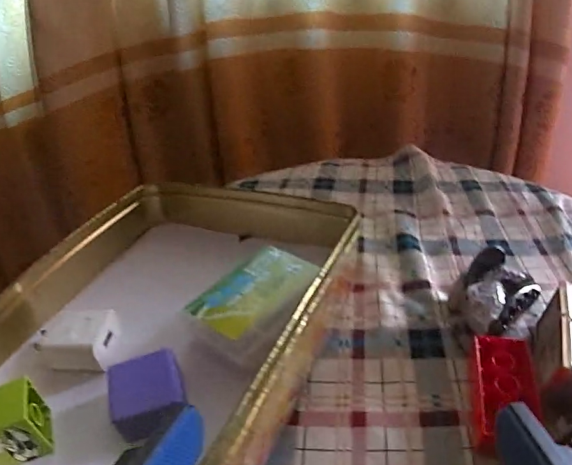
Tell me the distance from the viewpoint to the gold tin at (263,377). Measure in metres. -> Somewhere near 0.143 m.
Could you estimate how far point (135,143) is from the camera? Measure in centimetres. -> I'd estimate 70.8 cm.
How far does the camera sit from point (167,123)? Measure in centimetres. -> Roughly 70.1 cm.
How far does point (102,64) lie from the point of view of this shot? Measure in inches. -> Around 23.9 in.
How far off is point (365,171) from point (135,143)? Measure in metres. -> I get 0.486 m.
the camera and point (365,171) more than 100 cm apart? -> No.
